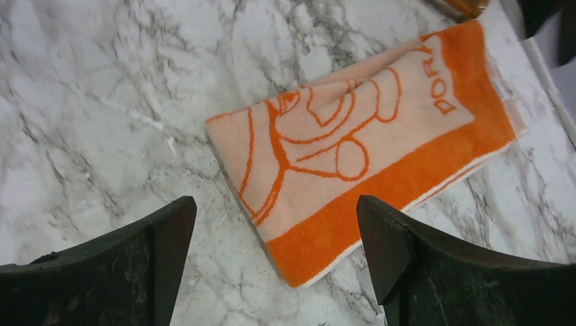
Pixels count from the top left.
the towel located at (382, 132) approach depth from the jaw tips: 6.0 in
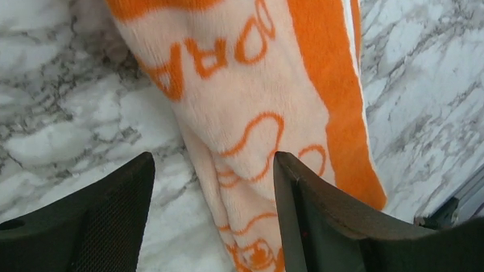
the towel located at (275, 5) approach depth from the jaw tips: 3.4 in
